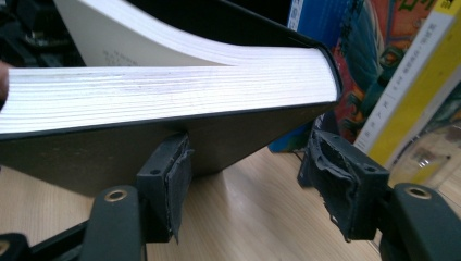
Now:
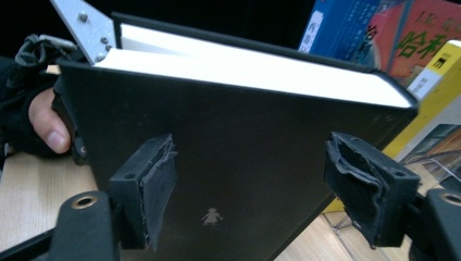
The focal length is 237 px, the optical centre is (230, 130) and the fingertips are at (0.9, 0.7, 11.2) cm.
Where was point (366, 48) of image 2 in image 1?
[359, 5]
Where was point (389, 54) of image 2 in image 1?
[388, 9]
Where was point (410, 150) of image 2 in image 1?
[429, 118]
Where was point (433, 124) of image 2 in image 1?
[452, 81]
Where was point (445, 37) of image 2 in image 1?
out of view
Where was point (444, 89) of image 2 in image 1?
[458, 34]
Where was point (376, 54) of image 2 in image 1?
[372, 11]
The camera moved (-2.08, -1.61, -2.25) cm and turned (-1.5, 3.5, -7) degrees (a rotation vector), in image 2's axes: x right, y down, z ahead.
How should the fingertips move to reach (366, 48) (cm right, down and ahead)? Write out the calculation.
Match in image 1: (359, 5)
Lens distortion: small
Without the rotation = (359, 5) rotated by (1.5, -3.5, 7) degrees = (357, 17)
Disparity in y = 17 - 48 = -31 px
Pixels from centre = 17 - 130 = -113 px
Depth = (focal length * move down - pixels from centre * move ahead) / disparity = (237 * (-1.61) - (-113) * (-2.25)) / (-31) = (-381.57 - 254.25) / (-31) = -635.82 / (-31) = 20.5 cm
Right of the camera ≈ 11.9 cm
Down from the camera ≈ -7.2 cm
From the fingertips = (right, down, depth) - fingertips = (11.9, -7.2, 20.5) - (0.9, 0.7, 11.2) = (11.0, -7.9, 9.3) cm
Between the fingers? no
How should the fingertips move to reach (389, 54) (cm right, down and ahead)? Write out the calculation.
Match in image 1: (388, 9)
Lens distortion: small
Without the rotation = (388, 9) rotated by (1.5, -3.5, 7) degrees = (383, 25)
Disparity in y = 25 - 54 = -29 px
Pixels from centre = 25 - 130 = -105 px
Depth = (focal length * move down - pixels from centre * move ahead) / disparity = (237 * (-1.61) - (-105) * (-2.25)) / (-29) = (-381.57 - 236.25) / (-29) = -617.82 / (-29) = 21.3 cm
Right of the camera ≈ 14.5 cm
Down from the camera ≈ -6.9 cm
From the fingertips = (right, down, depth) - fingertips = (14.5, -6.9, 21.3) - (0.9, 0.7, 11.2) = (13.6, -7.6, 10.1) cm
Between the fingers? no
